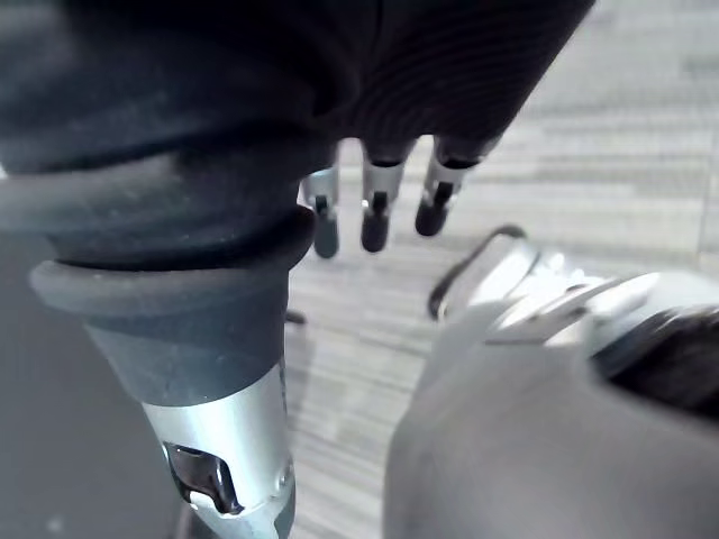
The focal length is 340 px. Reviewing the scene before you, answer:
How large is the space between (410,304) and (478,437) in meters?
0.472

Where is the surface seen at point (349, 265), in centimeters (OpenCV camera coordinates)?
(-0.2, -3.4, 66.6)

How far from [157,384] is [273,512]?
0.056 meters

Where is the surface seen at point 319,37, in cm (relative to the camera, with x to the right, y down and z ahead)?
(-0.5, -3.6, 4.9)

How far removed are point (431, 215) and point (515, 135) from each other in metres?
0.499

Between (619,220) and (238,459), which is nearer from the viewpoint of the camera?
(238,459)

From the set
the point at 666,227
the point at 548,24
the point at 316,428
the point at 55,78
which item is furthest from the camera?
the point at 316,428

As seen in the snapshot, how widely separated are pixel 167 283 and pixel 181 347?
0.016 metres

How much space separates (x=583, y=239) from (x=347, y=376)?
44.0 centimetres

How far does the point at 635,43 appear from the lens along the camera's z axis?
512 millimetres

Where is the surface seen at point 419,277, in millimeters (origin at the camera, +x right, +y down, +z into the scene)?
(121, -9, 598)

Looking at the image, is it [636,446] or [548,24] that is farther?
[636,446]

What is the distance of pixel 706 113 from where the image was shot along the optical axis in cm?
45.9

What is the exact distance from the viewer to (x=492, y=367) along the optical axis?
15.4 centimetres

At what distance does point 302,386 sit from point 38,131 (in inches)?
26.21

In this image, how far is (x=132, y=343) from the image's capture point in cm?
6.2

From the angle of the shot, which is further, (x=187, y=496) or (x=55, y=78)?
(x=187, y=496)

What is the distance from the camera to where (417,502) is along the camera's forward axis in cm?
13.6

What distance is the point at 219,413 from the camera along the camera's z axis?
0.074m

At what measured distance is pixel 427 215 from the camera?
0.181 m

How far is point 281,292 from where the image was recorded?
70 mm

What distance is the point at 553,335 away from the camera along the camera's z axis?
0.155 meters

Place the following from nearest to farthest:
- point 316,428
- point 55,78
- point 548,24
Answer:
point 55,78 < point 548,24 < point 316,428
